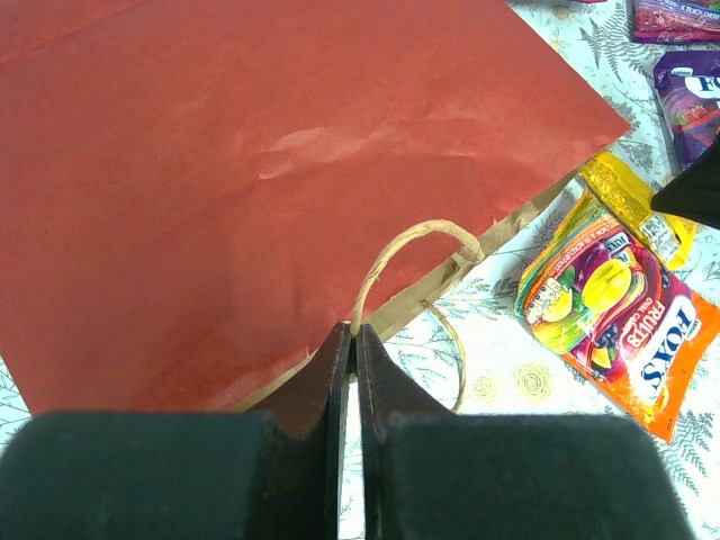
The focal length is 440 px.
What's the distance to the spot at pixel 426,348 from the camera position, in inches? Around 13.5 in
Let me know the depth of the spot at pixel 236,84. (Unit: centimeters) Around 21.7 cm
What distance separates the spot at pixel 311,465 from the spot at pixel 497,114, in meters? Around 0.223 m
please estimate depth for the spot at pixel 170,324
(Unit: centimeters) Around 17.8 cm
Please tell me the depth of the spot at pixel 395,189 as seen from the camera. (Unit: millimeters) Around 211 mm
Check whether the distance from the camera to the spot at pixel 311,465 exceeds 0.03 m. Yes
